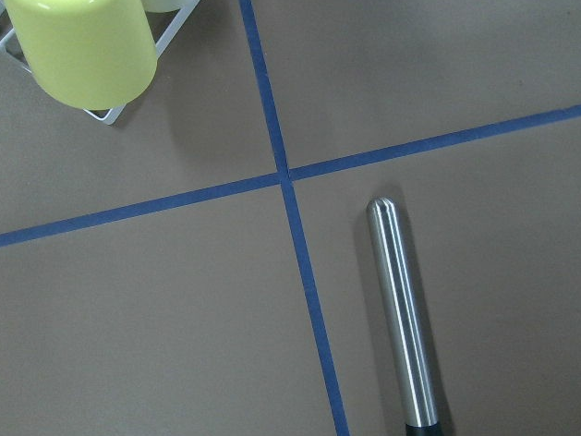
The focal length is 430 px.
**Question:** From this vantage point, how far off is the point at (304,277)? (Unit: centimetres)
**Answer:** 34.5 centimetres

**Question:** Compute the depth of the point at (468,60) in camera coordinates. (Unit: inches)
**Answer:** 13.8 inches

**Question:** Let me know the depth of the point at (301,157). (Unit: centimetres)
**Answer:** 34.8 centimetres

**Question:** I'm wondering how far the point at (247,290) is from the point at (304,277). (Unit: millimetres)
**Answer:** 47 millimetres

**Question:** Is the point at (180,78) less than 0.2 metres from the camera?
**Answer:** No

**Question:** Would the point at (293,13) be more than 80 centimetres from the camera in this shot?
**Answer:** No

